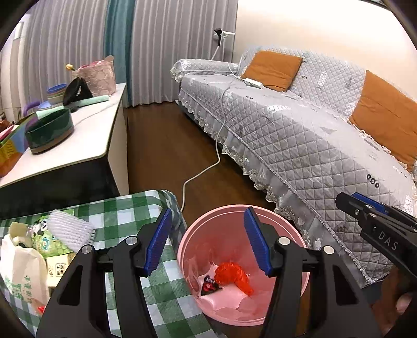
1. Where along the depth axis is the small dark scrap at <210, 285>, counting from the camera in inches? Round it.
16 inches
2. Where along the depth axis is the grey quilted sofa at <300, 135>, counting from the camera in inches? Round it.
18 inches
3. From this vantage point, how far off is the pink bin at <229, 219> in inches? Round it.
13 inches
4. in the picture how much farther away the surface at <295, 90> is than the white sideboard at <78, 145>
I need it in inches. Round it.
31 inches
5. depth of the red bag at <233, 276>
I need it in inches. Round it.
15 inches
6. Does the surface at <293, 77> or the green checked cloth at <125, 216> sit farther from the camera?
the surface at <293, 77>
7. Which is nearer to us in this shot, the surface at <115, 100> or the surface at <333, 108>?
the surface at <115, 100>
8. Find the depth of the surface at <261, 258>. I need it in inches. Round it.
3 inches
